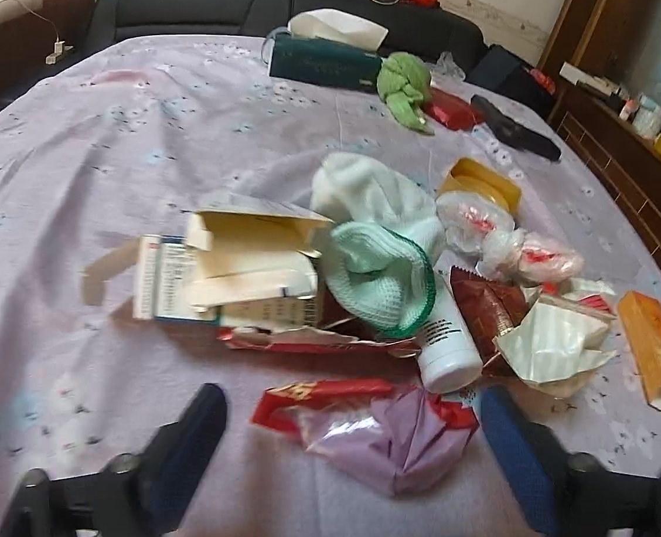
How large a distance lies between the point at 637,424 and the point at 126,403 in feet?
0.998

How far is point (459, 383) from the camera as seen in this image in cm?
15.3

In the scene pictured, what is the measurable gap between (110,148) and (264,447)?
26.8 centimetres

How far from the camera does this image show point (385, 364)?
0.170 meters

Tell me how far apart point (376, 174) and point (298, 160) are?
132mm

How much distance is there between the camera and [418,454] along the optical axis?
0.104 meters

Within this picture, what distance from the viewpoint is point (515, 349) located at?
0.135 metres

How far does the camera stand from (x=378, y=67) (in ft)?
1.348

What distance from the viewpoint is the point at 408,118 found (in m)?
0.372

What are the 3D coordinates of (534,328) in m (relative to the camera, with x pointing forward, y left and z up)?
(0.138, -0.089, -0.025)

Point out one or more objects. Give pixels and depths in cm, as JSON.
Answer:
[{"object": "torn white cartons", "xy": [233, 269], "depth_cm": 12.8}, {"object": "crumpled wrapper", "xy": [384, 428], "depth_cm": 10.4}, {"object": "white bottle", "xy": [446, 351], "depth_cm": 14.9}]

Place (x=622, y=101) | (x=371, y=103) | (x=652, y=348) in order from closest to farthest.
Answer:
(x=652, y=348) → (x=371, y=103) → (x=622, y=101)

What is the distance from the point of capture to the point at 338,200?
0.537 feet

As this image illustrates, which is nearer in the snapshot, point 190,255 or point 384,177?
point 190,255

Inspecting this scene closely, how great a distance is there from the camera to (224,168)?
0.847ft

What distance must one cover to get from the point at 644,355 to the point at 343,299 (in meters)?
0.247

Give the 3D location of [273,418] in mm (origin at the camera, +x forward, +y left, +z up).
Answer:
(113, 20, -50)

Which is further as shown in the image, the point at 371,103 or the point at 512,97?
the point at 512,97
